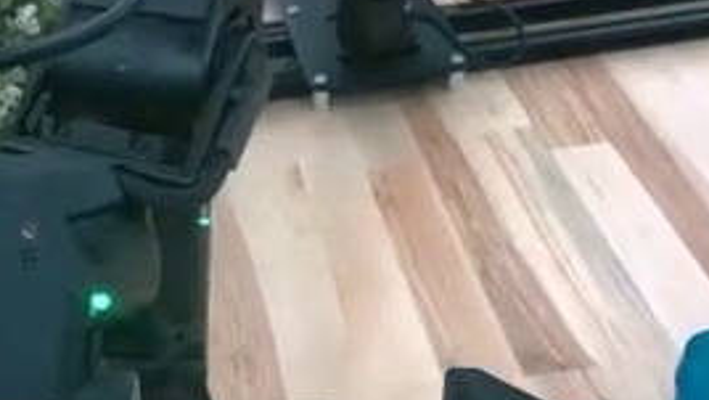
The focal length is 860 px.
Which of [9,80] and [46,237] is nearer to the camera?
[46,237]

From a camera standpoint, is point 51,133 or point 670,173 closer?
point 51,133

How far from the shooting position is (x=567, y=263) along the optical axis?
55.6cm

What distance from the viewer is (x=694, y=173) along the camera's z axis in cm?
62.3

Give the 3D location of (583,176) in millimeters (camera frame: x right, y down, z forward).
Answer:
(152, -15, 619)

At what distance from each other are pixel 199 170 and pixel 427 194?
1.087 ft

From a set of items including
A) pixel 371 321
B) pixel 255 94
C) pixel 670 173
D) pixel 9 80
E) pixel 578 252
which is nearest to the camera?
pixel 255 94

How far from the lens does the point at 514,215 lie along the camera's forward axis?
0.59 metres

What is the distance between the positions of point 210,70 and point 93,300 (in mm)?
90

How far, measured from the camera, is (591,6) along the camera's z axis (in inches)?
30.13

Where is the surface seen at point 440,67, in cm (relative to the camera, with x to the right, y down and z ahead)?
(6.2, -10.0, 68.0)

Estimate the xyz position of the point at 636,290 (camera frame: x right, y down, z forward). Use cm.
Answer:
(16.4, 5.5, 54.1)

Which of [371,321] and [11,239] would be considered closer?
[11,239]

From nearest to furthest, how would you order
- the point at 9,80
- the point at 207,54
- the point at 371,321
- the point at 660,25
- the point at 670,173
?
1. the point at 207,54
2. the point at 9,80
3. the point at 371,321
4. the point at 670,173
5. the point at 660,25

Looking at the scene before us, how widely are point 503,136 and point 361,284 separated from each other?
0.18 m

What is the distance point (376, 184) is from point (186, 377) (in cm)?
31.1

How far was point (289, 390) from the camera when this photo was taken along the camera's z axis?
47.4cm

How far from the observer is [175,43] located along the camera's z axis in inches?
11.26

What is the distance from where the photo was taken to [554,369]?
0.49 metres

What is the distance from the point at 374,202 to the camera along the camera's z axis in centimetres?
59.5

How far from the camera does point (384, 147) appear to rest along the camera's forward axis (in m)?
0.64

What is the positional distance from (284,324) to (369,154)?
16.9cm

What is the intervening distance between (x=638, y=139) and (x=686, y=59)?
11.6 centimetres
